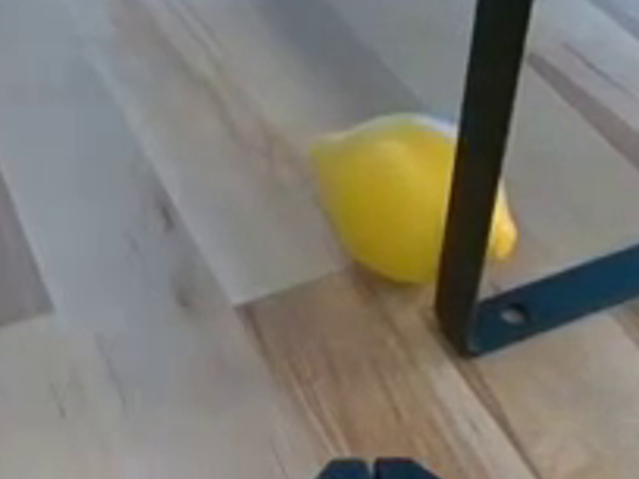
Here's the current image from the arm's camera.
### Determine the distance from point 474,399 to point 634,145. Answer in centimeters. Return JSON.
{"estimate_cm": 11.8}

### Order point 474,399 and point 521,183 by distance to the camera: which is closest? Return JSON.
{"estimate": "point 474,399"}

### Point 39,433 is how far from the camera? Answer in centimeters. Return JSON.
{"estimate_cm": 24.4}

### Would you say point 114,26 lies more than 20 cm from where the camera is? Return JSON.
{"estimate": true}

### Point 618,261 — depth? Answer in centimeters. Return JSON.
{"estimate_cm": 28.9}

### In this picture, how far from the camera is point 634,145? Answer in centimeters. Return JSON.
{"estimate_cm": 32.8}

